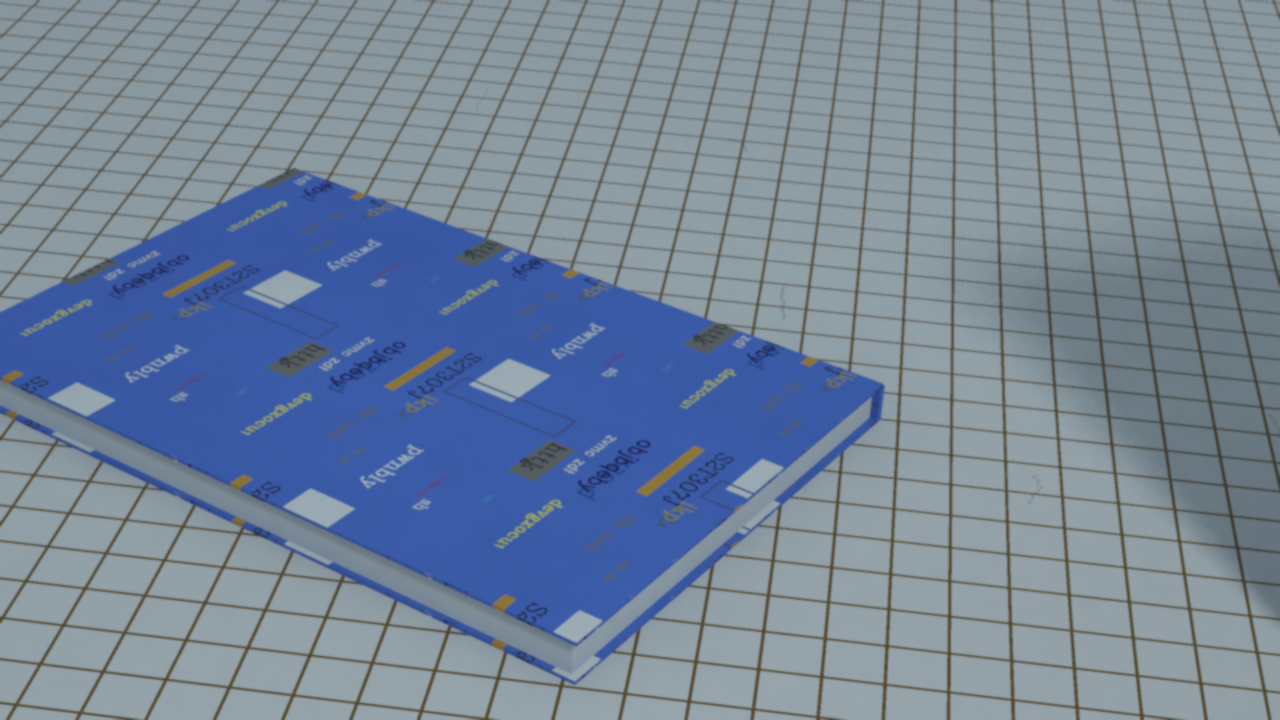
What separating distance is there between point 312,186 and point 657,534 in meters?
0.193

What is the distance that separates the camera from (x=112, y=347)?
54.1 cm

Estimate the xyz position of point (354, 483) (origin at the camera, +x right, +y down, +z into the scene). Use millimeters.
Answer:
(-65, 28, 495)

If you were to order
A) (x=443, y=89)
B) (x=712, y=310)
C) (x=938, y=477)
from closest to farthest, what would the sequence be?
(x=938, y=477), (x=712, y=310), (x=443, y=89)

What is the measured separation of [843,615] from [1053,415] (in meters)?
0.107

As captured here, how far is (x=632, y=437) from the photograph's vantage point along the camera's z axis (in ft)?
1.698

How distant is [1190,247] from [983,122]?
3.86 inches

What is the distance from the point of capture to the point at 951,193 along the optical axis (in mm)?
668

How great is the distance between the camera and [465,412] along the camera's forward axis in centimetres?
52.3

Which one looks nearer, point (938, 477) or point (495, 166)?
point (938, 477)

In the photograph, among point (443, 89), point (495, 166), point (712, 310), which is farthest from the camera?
point (443, 89)

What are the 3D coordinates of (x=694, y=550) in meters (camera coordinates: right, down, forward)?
(0.012, 0.043, 0.487)

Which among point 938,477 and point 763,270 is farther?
point 763,270

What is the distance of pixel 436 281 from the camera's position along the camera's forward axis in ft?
1.901

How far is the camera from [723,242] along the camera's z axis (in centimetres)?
63.2

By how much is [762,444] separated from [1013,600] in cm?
7.1

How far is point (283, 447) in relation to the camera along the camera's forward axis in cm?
50.6

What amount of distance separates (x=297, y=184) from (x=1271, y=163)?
1.016 ft

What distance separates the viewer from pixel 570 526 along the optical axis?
0.484m

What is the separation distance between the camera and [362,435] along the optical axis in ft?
1.681

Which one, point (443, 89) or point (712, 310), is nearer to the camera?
point (712, 310)

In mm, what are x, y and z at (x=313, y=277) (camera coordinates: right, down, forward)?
(-86, -22, 578)

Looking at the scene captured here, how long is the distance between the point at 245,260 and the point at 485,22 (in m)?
0.213
